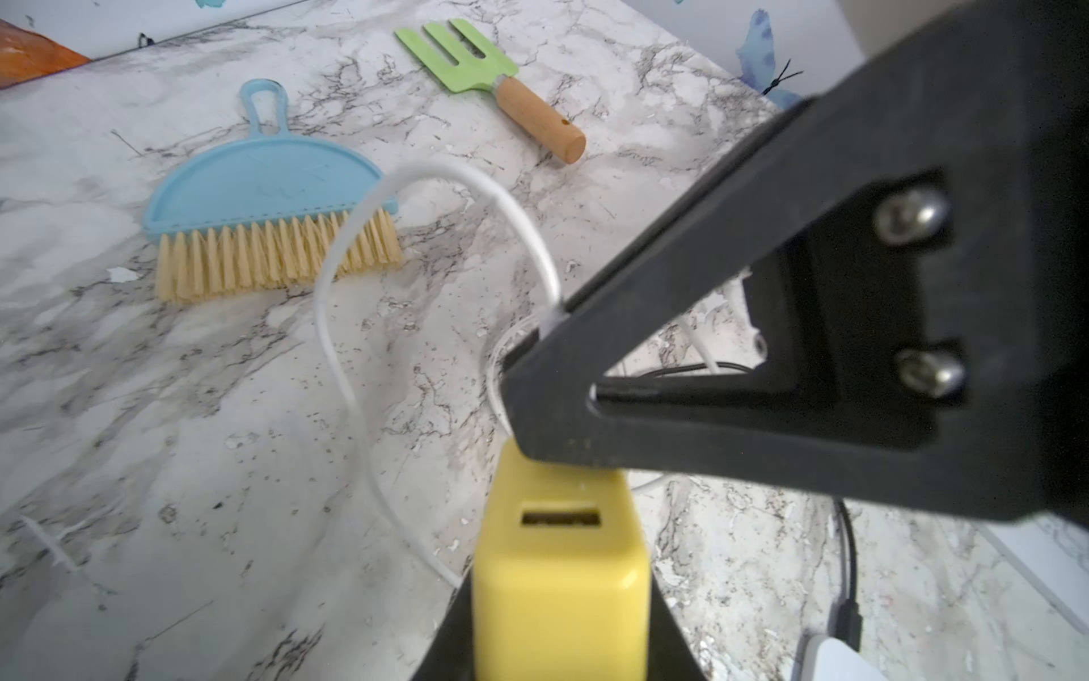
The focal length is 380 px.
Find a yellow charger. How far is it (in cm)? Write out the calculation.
Position in the image: (561, 566)
Edge pixels: (475, 559), (648, 559)
Size in pixels = 648 - 475 = 173 px
Real size ≈ 2.6 cm
Distance from the camera = focal length * real size / size in pixels = 380 * 2.6 / 173 = 5.7 cm
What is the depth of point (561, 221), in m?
0.273
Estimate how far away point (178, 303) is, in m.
0.189
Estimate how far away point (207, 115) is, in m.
0.242
